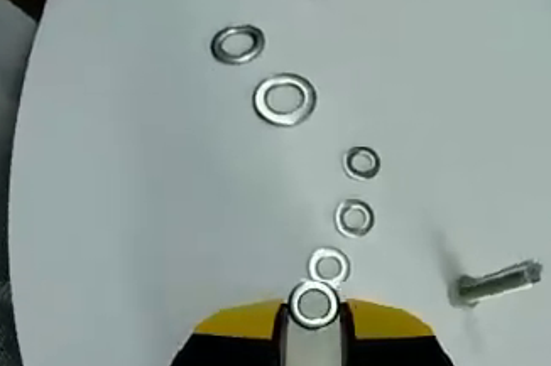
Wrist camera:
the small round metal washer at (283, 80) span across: 3.6 cm
